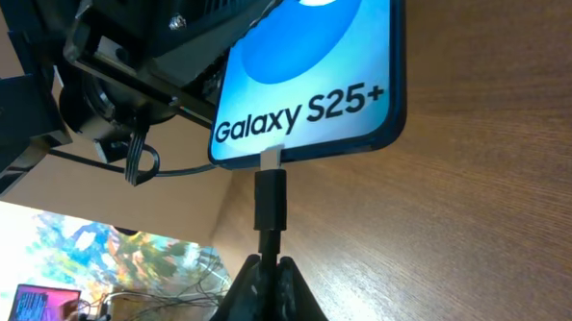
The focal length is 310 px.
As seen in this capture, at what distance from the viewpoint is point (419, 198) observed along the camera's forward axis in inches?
12.68

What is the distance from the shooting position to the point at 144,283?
241.0 cm

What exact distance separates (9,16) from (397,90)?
24.1 centimetres

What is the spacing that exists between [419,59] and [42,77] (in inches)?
14.75

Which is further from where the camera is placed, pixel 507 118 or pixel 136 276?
pixel 136 276

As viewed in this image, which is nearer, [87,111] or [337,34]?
[337,34]

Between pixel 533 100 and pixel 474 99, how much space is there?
51 mm

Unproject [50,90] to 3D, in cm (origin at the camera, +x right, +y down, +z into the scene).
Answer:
(-15.7, -4.7, 20.2)

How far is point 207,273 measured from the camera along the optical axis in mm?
2562

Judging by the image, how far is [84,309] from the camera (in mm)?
2089

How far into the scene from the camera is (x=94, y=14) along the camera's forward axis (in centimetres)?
13.7

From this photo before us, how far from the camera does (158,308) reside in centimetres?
226.9

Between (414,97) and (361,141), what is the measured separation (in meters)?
0.32

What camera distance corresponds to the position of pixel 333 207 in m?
0.43

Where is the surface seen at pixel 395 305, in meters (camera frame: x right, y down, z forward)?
(0.106, 0.141, 0.308)

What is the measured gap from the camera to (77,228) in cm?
222.1

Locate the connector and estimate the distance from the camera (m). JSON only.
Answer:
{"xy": [270, 201], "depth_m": 0.096}

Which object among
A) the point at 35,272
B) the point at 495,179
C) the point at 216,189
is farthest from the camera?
the point at 35,272
